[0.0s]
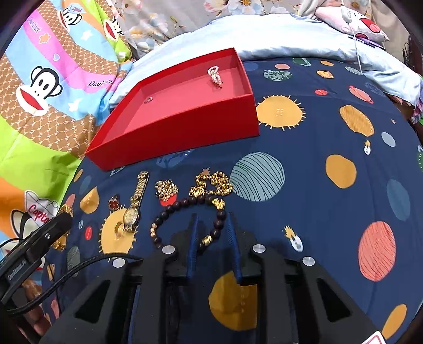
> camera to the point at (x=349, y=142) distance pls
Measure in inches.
4.9
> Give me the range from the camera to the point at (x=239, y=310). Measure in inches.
3.4
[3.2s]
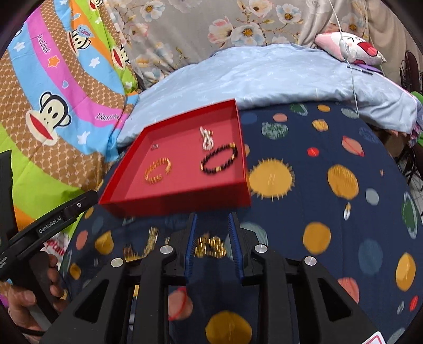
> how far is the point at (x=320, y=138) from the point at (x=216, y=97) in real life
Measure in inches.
11.3
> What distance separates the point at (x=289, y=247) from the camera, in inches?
5.9
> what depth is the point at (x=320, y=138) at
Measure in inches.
9.4
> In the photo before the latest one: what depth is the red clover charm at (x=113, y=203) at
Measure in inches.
7.2
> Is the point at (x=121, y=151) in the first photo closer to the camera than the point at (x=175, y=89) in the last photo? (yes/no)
Yes
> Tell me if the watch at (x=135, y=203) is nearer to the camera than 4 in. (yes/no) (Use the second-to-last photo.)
No
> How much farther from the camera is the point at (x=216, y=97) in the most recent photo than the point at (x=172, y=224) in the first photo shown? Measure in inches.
10.3
